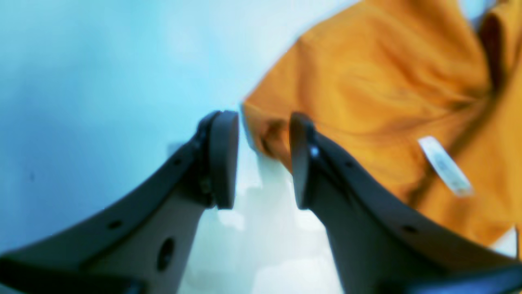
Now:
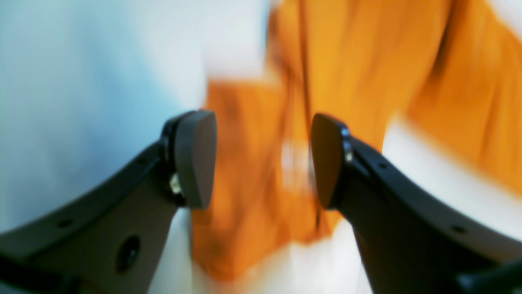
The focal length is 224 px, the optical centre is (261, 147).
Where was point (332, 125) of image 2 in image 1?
on the gripper
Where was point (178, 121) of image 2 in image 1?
on the gripper
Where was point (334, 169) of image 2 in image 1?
on the gripper
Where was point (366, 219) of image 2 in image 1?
on the gripper
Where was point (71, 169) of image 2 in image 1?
out of view
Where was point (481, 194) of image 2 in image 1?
out of view
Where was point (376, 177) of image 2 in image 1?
on the gripper
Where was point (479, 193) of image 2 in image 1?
out of view
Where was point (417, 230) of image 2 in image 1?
on the gripper
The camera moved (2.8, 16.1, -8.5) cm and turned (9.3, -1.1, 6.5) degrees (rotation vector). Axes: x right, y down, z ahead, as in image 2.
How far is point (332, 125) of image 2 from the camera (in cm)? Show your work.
In image 1: it moves with the camera, so can't triangulate
Depth ~ 9.0 cm
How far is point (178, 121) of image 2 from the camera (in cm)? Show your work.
In image 1: it moves with the camera, so can't triangulate
Depth ~ 8.5 cm
